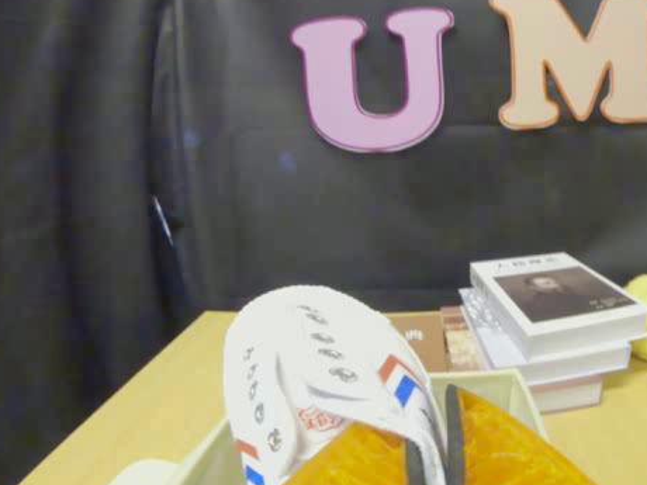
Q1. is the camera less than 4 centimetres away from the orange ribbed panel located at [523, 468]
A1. no

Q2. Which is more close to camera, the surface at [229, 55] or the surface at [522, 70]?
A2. surface at [522, 70]

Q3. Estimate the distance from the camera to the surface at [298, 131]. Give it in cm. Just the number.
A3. 96.0

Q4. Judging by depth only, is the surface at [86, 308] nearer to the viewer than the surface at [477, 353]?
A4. no

